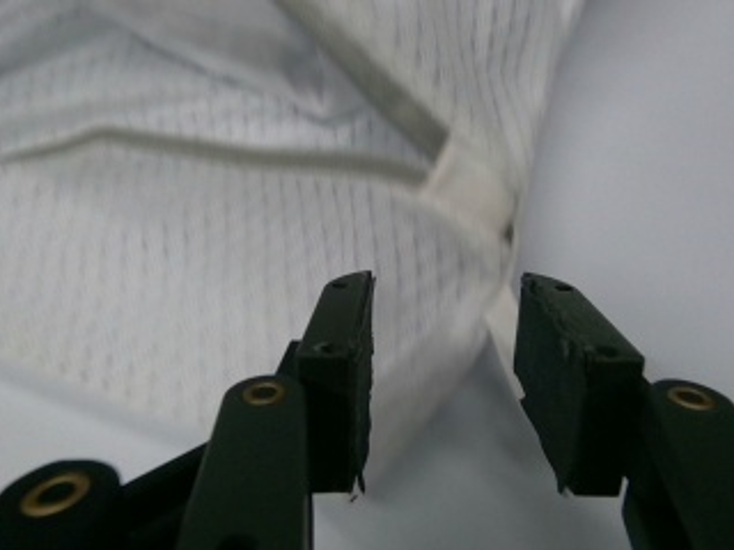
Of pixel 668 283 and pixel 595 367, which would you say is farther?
pixel 668 283

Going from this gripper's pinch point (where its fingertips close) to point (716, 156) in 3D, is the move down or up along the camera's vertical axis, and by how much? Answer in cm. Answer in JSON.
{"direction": "up", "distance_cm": 4.8}

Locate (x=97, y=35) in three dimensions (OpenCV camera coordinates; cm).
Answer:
(-11.0, -9.8, 20.8)

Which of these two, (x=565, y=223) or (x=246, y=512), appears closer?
(x=246, y=512)

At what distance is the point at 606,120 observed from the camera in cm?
18.0

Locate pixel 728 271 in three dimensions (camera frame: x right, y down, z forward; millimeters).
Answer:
(111, -1, 146)

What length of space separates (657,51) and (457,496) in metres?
0.191

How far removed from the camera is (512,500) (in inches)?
4.81

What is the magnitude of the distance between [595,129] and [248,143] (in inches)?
4.96

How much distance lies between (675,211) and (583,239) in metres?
0.034

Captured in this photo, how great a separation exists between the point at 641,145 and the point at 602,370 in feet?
0.450

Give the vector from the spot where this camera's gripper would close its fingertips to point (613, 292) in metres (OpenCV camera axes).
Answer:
(0.059, -0.001, 0.035)

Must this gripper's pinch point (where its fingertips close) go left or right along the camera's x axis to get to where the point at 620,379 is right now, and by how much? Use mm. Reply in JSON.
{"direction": "right", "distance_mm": 21}

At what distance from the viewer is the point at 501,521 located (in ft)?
0.395

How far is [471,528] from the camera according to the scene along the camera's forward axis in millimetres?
120

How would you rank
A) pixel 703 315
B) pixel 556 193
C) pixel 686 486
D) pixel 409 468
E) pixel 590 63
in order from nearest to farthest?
1. pixel 686 486
2. pixel 409 468
3. pixel 703 315
4. pixel 556 193
5. pixel 590 63

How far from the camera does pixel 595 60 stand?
197mm

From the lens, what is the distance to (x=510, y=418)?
0.380 ft

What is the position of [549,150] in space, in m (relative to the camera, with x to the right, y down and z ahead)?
(0.066, -0.045, 0.176)

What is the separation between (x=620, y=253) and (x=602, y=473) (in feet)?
0.327

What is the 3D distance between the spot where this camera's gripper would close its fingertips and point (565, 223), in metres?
0.073

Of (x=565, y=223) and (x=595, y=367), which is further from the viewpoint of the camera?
(x=565, y=223)

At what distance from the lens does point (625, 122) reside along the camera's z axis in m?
0.179

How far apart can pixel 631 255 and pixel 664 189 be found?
31 mm

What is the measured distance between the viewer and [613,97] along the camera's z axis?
0.611ft

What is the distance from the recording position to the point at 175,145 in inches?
7.18

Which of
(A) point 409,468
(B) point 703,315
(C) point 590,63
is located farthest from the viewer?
(C) point 590,63
